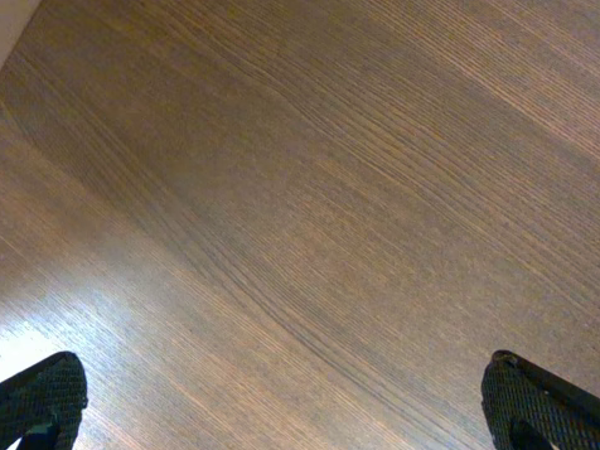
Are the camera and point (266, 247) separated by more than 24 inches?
nope
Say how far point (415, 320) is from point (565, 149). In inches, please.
around 7.3 inches
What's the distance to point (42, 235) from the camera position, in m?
around 0.407 metres
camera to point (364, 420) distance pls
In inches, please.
around 14.2 inches
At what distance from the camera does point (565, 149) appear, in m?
around 0.336 metres
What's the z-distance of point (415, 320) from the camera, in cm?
around 35.4 centimetres
